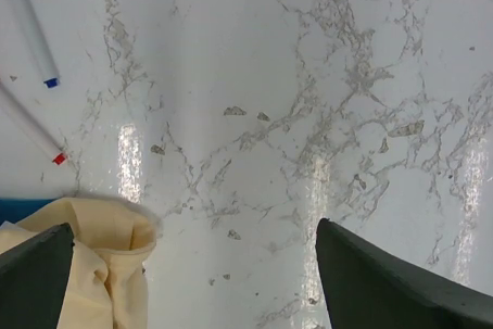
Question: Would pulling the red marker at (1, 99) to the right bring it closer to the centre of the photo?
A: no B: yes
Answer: B

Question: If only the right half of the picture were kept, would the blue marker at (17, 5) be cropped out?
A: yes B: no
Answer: A

